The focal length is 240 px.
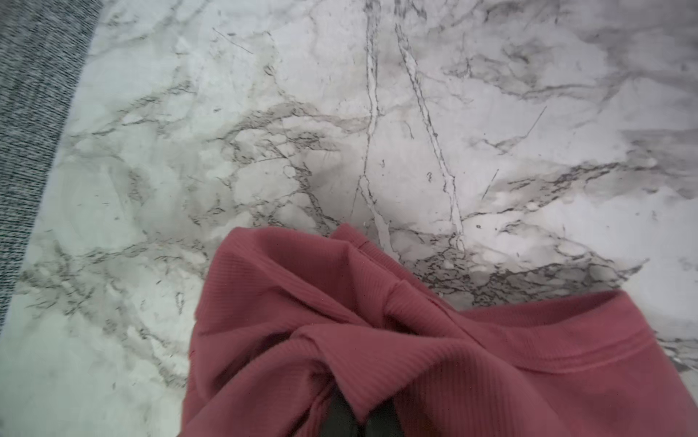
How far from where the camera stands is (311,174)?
7.42 inches

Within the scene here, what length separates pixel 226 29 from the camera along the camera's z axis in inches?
9.35

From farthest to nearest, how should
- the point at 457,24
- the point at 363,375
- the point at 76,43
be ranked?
the point at 76,43 > the point at 457,24 > the point at 363,375

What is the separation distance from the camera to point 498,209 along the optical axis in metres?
0.154

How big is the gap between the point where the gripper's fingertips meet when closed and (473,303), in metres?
0.089

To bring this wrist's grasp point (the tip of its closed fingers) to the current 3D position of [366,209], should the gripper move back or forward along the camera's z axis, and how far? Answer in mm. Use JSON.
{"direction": "forward", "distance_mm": 79}

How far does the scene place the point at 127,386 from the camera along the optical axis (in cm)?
19.5

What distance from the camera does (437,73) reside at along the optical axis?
0.179 m

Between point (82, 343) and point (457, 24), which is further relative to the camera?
point (82, 343)

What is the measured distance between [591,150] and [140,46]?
41.7 cm

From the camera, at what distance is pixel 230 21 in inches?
9.36

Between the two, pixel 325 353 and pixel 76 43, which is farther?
pixel 76 43

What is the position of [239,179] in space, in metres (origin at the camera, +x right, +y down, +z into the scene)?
(-0.099, -0.034, 0.203)

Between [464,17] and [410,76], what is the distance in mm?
56

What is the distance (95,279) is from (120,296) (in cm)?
3.6

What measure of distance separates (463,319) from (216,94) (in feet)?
0.871

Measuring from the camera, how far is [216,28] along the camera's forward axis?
0.241 m

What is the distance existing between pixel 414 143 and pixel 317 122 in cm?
8.0

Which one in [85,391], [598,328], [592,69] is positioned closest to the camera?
[598,328]

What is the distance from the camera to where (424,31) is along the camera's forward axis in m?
0.187

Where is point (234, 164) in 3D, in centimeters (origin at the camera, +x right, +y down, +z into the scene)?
(-10.5, -4.7, 20.7)

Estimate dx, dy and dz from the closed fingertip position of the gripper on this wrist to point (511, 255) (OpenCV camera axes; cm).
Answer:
(9.3, -3.3, 5.4)

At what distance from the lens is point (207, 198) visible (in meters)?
0.208

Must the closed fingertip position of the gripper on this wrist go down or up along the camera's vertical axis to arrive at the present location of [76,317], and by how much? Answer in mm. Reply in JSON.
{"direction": "down", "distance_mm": 27}

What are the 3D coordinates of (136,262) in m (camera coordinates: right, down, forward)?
(-0.195, 0.032, 0.214)

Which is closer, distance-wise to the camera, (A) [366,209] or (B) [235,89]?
(A) [366,209]

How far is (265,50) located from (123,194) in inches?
7.28
